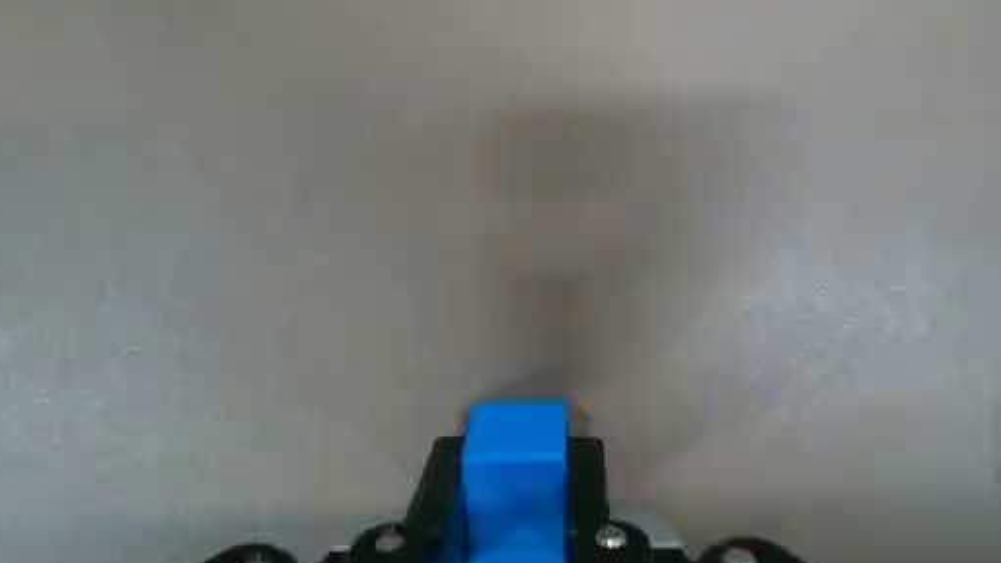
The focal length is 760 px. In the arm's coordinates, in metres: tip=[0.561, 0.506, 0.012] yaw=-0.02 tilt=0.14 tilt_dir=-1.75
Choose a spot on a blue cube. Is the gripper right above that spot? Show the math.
Blue cube: pixel (517, 443)
Where the gripper would land: (524, 470)
Offset right in the image ≈ 0.000 m
Offset up in the image ≈ 0.014 m
Image right, in the arm's axes = (cos(yaw), sin(yaw)) = (cos(-0.02), sin(-0.02)) = (1.000, -0.020)
Image up, in the arm's axes = (-sin(yaw), cos(yaw)) = (0.020, 1.000)
Move = offset right × image right + offset up × image up = 0.000 × (1.000, -0.020) + 0.014 × (0.020, 1.000) = (0.000, 0.014) m
New position = tip + move = (0.561, 0.506) + (0.000, 0.014) = (0.561, 0.520) m
Length of the move = √(0.000² + 0.014²) = 0.014 m
Lined up (within 0.02 m)? 0.014 < 0.02, so yes
